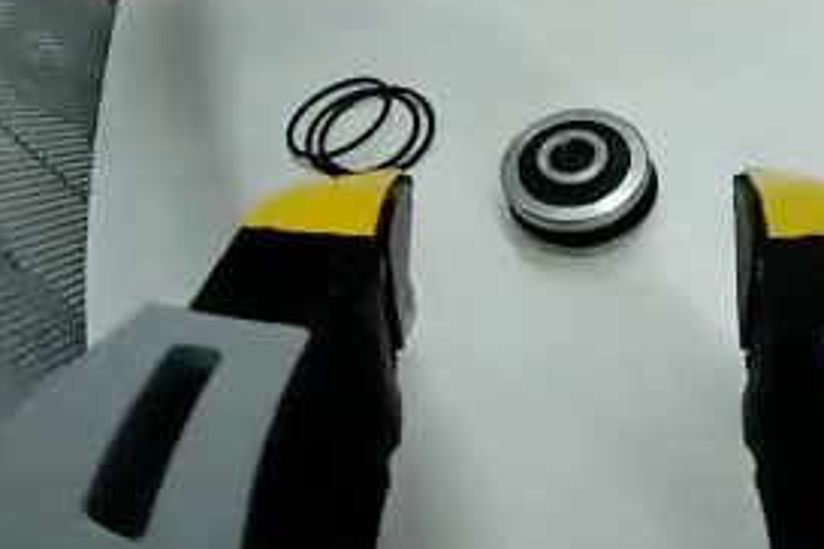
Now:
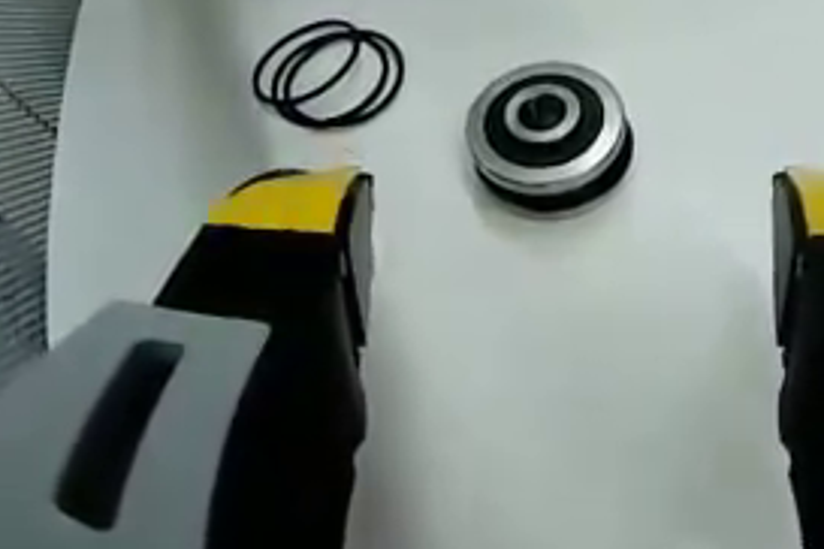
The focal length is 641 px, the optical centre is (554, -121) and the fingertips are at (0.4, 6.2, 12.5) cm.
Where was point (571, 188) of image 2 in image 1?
[599, 225]
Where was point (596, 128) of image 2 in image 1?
[622, 169]
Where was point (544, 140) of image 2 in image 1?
[575, 181]
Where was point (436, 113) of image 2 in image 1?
[468, 158]
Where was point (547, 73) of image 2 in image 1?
[577, 120]
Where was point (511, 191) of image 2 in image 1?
[543, 228]
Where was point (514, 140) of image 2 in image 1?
[546, 181]
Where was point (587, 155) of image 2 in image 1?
[614, 194]
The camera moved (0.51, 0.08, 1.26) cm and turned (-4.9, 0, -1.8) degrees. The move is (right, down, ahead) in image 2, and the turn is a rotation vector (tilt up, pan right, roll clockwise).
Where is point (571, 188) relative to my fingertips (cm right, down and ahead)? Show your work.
Match in image 1: (599, 225)
Lens distortion: too large to triangulate
Estimated depth ≈ 14.6 cm
Right of the camera ≈ 0.4 cm
Down from the camera ≈ 7.7 cm
From the fingertips = (right, down, depth) - fingertips = (0.4, 7.7, 14.6) - (0.4, 6.2, 12.5) = (0.0, 1.5, 2.1) cm
Between the fingers? no
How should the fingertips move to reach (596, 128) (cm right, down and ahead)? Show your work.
Match in image 1: (622, 169)
Lens distortion: too large to triangulate
Estimated depth ≈ 15.6 cm
Right of the camera ≈ 1.1 cm
Down from the camera ≈ 6.4 cm
From the fingertips = (right, down, depth) - fingertips = (1.1, 6.4, 15.6) - (0.4, 6.2, 12.5) = (0.7, 0.2, 3.1) cm
Between the fingers? no
